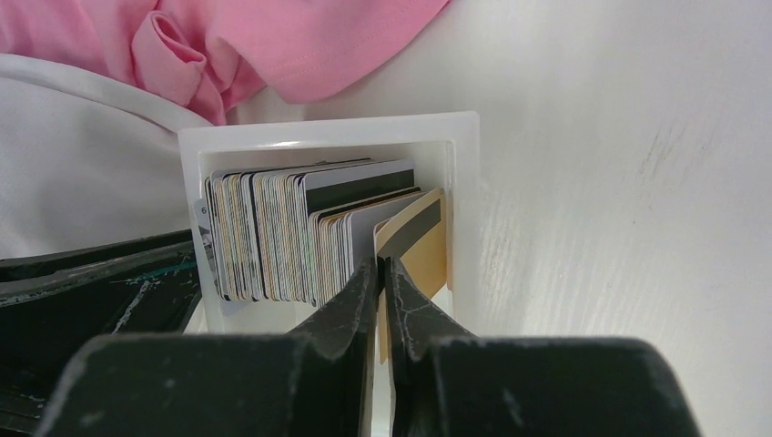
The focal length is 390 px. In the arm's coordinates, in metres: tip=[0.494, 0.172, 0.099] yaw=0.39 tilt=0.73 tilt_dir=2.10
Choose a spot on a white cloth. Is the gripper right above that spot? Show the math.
White cloth: pixel (92, 188)
Where the gripper would land: (400, 223)
Offset right in the picture: about -0.151 m
Offset up in the picture: about 0.024 m
Picture right, in the arm's axes = (cos(yaw), sin(yaw)) = (cos(0.39), sin(0.39)) = (0.925, 0.380)
Picture up, in the arm's axes = (-sin(yaw), cos(yaw)) = (-0.380, 0.925)
Move = offset right * picture right + offset up * picture up = -0.151 * (0.925, 0.380) + 0.024 * (-0.380, 0.925) = (-0.149, -0.035) m
Goal = tip + move = (0.494, 0.172) + (-0.149, -0.035) = (0.345, 0.137) m
Distance to move = sqrt((-0.149)^2 + (-0.035)^2) = 0.153 m
Lined up (within 0.02 m)? 0.153 >= 0.02, so no
